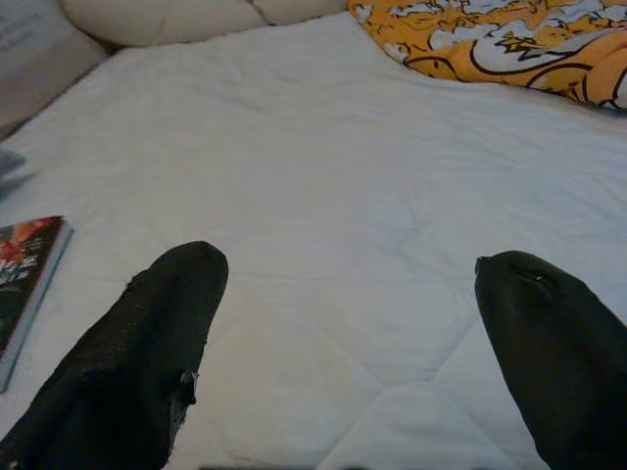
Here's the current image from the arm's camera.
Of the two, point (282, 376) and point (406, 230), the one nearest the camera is point (282, 376).
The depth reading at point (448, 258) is 360 mm.
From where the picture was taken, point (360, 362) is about 303 mm away.
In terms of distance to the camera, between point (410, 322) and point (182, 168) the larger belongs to point (182, 168).
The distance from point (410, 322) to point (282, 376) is 109 mm.
